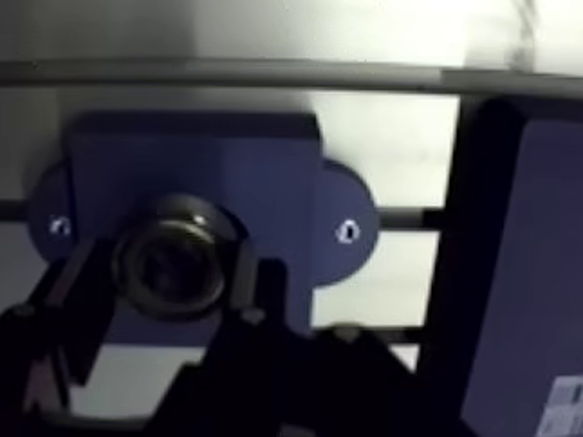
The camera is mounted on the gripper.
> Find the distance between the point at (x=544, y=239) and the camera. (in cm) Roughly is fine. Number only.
24
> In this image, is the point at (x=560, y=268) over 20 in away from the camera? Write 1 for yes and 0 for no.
0
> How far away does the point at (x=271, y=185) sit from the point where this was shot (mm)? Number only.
205
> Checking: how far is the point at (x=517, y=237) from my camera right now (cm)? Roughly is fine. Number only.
24
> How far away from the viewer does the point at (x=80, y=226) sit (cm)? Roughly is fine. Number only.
21
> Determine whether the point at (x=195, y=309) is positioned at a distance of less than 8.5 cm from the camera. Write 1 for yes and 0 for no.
0
